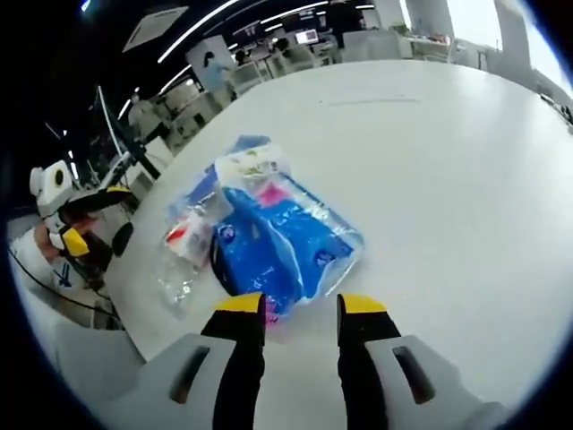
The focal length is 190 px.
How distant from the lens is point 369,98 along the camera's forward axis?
0.350 metres

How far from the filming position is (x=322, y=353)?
0.114 metres

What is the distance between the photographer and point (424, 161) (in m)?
0.195

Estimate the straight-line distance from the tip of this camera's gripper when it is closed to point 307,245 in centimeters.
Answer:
3.0

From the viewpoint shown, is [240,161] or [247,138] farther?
[247,138]

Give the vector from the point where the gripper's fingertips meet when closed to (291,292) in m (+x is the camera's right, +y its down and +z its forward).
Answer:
(-0.015, 0.007, 0.003)

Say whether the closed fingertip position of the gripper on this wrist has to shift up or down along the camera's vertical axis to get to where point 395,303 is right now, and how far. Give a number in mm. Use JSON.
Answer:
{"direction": "down", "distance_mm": 19}

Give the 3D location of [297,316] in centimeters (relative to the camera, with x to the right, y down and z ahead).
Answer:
(0.1, 9.1, 14.1)

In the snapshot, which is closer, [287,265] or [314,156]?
[287,265]

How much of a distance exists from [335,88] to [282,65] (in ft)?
11.251

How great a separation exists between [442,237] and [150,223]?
507 mm

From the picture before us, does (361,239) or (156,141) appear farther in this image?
(156,141)

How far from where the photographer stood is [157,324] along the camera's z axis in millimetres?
168

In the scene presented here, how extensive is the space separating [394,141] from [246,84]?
2.911m

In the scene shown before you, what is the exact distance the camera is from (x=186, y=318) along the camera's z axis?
166 millimetres

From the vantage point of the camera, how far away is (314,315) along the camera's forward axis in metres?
0.137

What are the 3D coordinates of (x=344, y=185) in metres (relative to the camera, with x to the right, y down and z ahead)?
(0.055, -0.026, 0.214)

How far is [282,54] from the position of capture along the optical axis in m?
2.040

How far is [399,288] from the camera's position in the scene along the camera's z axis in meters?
0.127

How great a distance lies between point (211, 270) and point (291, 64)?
2.982 metres

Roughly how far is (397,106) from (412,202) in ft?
0.814

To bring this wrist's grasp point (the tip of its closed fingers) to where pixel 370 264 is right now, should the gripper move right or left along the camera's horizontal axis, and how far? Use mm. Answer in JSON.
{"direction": "right", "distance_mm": 51}

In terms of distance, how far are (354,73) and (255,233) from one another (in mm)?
671

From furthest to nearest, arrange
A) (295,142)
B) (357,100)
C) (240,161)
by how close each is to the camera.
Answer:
(357,100) → (295,142) → (240,161)

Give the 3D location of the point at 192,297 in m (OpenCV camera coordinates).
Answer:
(-0.124, 0.106, 0.183)

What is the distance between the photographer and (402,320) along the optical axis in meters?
0.110

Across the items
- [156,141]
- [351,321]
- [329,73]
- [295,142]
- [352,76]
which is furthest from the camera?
[156,141]
